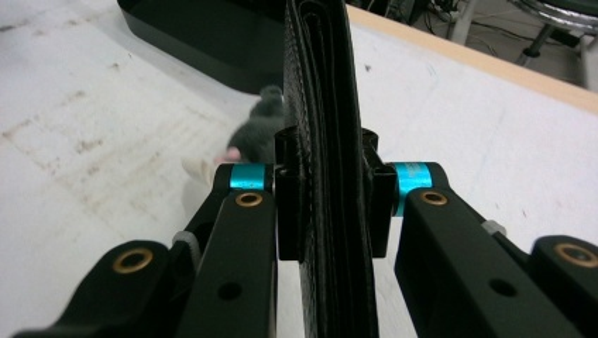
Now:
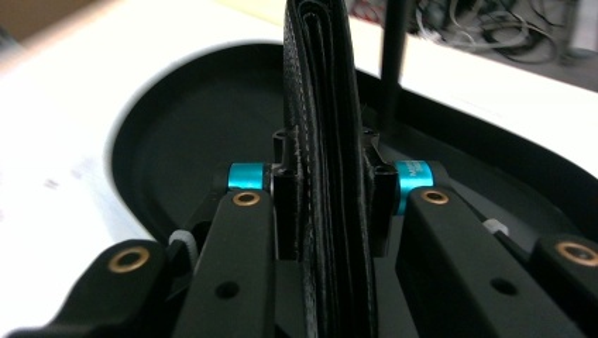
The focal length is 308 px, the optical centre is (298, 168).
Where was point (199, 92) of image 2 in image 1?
out of view
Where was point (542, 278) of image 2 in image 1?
on the gripper
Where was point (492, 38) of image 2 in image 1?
hidden
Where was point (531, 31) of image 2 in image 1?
hidden
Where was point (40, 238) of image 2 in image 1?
[74, 43]
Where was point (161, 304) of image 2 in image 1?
on the gripper
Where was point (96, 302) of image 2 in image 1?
on the gripper
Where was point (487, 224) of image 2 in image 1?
on the gripper
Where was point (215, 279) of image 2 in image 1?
on the gripper
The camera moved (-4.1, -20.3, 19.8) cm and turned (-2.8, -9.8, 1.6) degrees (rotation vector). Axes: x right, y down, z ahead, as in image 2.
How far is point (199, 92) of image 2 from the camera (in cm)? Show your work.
Match in image 1: out of view, so can't triangulate
Estimated depth ≈ 24.1 cm
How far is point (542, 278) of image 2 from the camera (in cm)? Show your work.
Match in image 1: it moves with the camera, so can't triangulate
Estimated depth ≈ 6.0 cm
